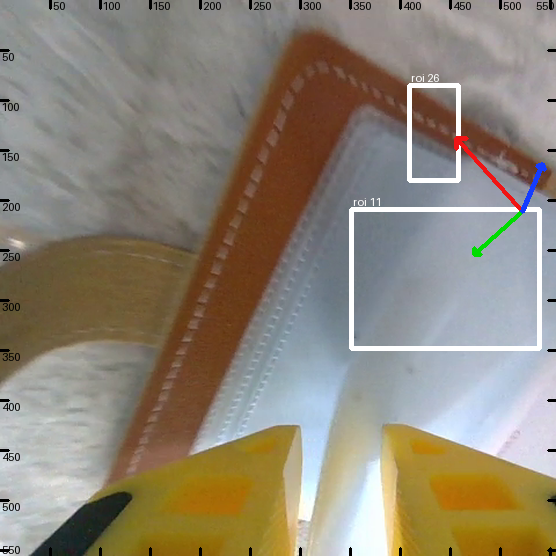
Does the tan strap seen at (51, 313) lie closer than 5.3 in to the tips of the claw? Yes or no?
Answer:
Yes
